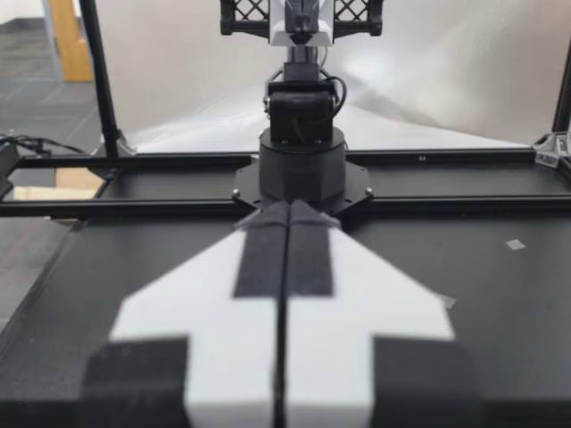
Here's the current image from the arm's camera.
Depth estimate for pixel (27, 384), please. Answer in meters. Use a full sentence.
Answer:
The z-distance from the camera to pixel (27, 384) is 0.539 m.
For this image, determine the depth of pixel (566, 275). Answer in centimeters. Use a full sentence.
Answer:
Pixel (566, 275) lies at roughly 68.3 cm from the camera.
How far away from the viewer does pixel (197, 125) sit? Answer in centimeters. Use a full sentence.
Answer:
Looking through the camera, pixel (197, 125) is about 112.0 cm away.
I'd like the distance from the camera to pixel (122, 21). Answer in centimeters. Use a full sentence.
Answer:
Looking through the camera, pixel (122, 21) is about 102.1 cm away.
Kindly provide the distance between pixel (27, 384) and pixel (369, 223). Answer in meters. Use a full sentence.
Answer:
The real-world distance between pixel (27, 384) and pixel (369, 223) is approximately 0.480 m.
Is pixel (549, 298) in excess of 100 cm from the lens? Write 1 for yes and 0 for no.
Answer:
0
